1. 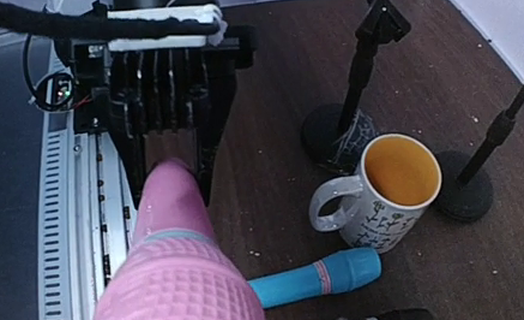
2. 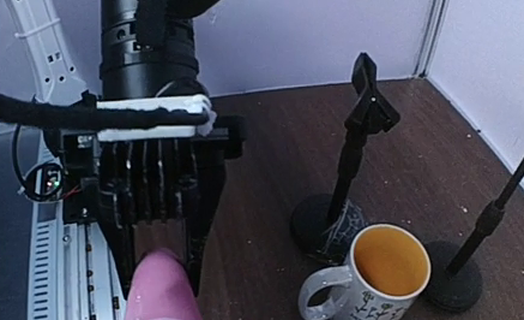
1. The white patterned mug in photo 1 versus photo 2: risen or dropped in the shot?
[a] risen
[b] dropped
[a]
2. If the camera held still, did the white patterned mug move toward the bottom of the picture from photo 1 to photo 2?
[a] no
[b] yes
[b]
